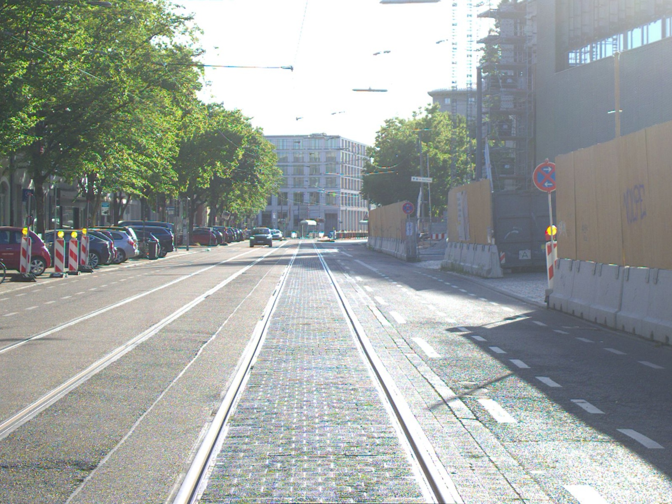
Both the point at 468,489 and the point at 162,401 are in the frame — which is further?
the point at 162,401

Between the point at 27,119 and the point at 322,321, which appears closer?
the point at 322,321

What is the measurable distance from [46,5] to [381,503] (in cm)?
3139

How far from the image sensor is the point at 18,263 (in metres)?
38.3

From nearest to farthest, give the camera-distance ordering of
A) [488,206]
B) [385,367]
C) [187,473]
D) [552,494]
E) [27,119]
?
[552,494]
[187,473]
[385,367]
[27,119]
[488,206]

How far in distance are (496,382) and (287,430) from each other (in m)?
4.19

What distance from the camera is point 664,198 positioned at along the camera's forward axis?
20576 millimetres

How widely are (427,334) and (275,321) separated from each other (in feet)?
11.9

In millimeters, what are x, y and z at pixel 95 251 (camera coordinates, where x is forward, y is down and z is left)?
(50474, -21, 8456)

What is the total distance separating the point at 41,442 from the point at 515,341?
10800 mm

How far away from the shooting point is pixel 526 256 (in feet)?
154

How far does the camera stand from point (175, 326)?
21.6m

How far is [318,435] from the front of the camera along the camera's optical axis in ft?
34.3

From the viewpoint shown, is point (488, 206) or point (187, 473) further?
point (488, 206)

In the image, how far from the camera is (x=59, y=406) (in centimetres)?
1202

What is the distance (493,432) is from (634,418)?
1589 millimetres

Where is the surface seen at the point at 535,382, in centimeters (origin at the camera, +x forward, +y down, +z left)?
(1444, 130, -200)

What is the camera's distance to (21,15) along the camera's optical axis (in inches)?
1513

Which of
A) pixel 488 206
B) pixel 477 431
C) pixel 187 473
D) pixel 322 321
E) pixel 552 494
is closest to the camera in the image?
pixel 552 494

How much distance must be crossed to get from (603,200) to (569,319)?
2.26m

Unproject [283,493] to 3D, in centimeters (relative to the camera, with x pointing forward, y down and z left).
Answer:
(816, 136, 30)

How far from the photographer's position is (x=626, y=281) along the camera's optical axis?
2335 cm

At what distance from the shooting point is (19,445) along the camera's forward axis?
32.4 feet
